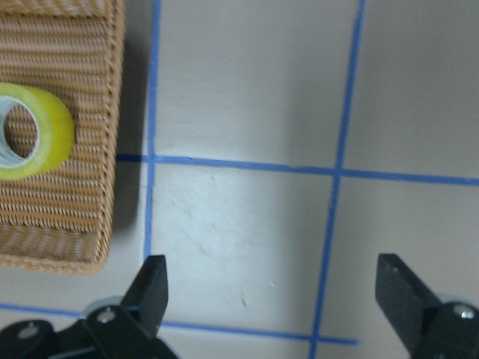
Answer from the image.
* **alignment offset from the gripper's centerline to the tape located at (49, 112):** left by 24.1 cm, then up by 6.2 cm
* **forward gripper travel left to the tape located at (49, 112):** 25.1 cm
